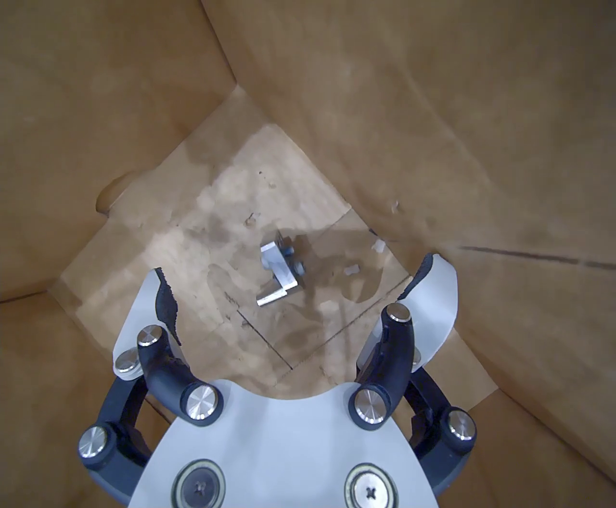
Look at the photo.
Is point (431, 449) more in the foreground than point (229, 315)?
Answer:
yes
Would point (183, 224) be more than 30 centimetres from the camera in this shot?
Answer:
no
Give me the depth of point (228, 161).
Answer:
16 centimetres
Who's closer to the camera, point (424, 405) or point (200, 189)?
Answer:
point (424, 405)
